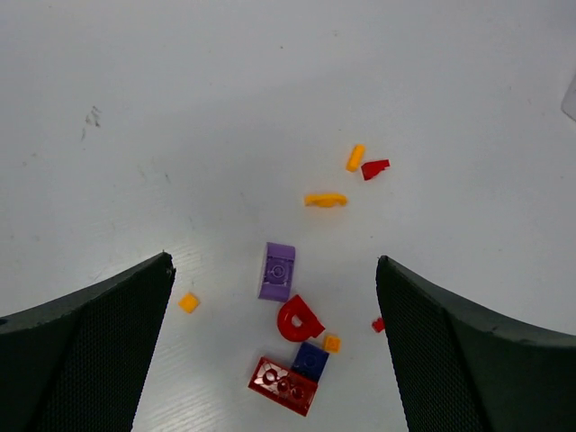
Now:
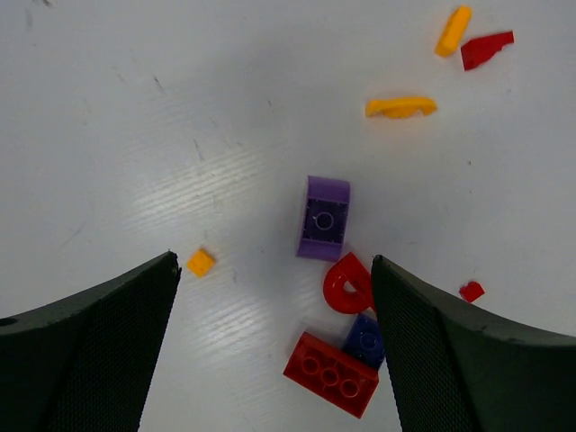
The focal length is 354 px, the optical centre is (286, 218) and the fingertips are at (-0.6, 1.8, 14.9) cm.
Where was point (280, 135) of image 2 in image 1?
[248, 215]
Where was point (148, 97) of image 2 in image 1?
[160, 187]
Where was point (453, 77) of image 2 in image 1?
[357, 184]
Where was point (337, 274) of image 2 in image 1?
[287, 311]
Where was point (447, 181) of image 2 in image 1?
[358, 248]
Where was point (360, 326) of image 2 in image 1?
[304, 350]
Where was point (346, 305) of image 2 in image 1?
[294, 334]
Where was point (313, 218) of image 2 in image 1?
[271, 269]
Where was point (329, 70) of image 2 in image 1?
[281, 176]
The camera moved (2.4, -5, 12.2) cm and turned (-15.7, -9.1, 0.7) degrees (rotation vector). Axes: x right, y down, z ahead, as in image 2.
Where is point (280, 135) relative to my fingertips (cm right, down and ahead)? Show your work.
Same point in image 1: (248, 215)
Lens distortion: small
With the camera's turn undone = (248, 215) rotated by (15.7, 9.1, -0.7) degrees = (304, 115)
Parallax in x = 304 - 280 = 24 px
Pixels from centre = 304 - 286 = 18 px
Depth = (focal length × move right - pixels from centre × move ahead) / parallax = (354 × 2.4 - 18 × 12.2) / 24 = (849.6 - 219.6) / 24 = 630 / 24 = 26.2 cm
Right of the camera = (x - centre x) × depth / focal length = (280 - 286) × 26.2 / 354 = -0.4 cm
Down from the camera = (y - centre y) × depth / focal length = (135 - 218) × 26.2 / 354 = -6.1 cm
Offset = (right, down, depth) - fingertips = (-0.4, -6.1, 26.2) - (-0.6, 1.8, 14.9) = (0.2, -7.9, 11.3) cm
Between the fingers? no
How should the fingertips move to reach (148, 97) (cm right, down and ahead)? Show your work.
Same point in image 1: (160, 187)
Lens distortion: small
With the camera's turn undone = (160, 187) rotated by (15.7, 9.1, -0.7) degrees = (214, 89)
Parallax in x = 214 - 148 = 66 px
Pixels from centre = 214 - 286 = -72 px
Depth = (focal length × move right - pixels from centre × move ahead) / parallax = (354 × 2.4 - (-72) × 12.2) / 66 = (849.6 - (-878.4)) / 66 = 1728 / 66 = 26.2 cm
Right of the camera = (x - centre x) × depth / focal length = (148 - 286) × 26.2 / 354 = -10.2 cm
Down from the camera = (y - centre y) × depth / focal length = (97 - 218) × 26.2 / 354 = -9.0 cm
Offset = (right, down, depth) - fingertips = (-10.2, -9.0, 26.2) - (-0.6, 1.8, 14.9) = (-9.6, -10.8, 11.3) cm
Between the fingers? no
